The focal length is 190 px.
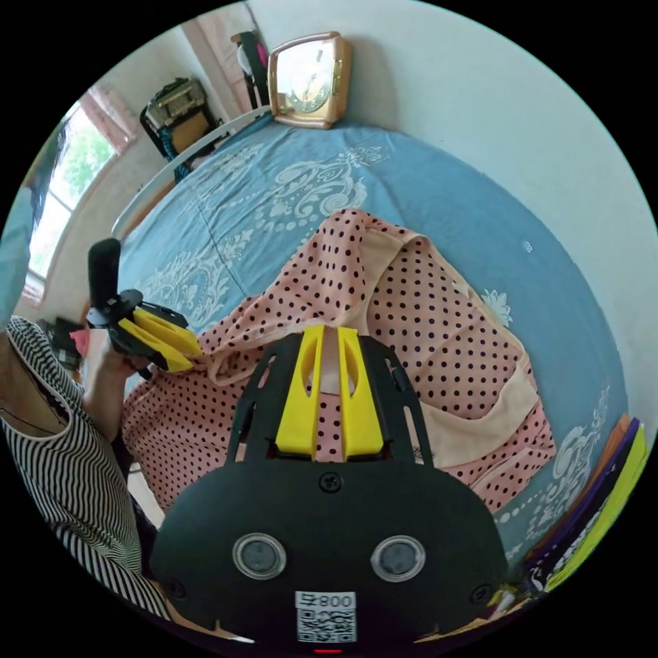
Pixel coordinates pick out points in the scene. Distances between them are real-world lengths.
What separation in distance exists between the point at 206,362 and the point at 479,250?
1.567 feet

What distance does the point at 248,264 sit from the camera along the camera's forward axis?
32.3 centimetres

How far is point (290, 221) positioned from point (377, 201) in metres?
0.172

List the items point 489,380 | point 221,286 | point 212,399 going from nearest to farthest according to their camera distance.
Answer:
point 489,380 → point 212,399 → point 221,286

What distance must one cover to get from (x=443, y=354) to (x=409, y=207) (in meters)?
0.268

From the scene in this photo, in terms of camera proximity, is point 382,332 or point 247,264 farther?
point 247,264

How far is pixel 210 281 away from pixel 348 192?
33.0 centimetres

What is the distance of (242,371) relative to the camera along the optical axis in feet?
0.840

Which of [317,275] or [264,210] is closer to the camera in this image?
[317,275]

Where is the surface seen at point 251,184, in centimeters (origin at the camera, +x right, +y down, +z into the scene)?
(-21.6, -40.4, 39.5)

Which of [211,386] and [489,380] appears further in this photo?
[211,386]

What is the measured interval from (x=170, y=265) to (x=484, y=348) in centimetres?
68.4

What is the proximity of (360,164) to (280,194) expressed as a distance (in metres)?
0.200

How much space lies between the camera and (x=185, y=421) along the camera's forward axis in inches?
10.05

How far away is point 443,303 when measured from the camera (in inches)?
9.54

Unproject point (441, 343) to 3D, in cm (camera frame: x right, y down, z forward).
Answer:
(14.6, 1.1, 23.2)

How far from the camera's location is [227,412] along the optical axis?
9.76 inches

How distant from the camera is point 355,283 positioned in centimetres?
23.8

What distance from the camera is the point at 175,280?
0.355 metres

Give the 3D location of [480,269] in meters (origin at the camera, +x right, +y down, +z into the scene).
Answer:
(0.239, -0.104, 0.244)

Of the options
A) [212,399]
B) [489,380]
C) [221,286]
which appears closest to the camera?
[489,380]

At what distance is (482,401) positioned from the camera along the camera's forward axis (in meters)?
0.205

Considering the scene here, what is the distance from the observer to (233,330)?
0.254m
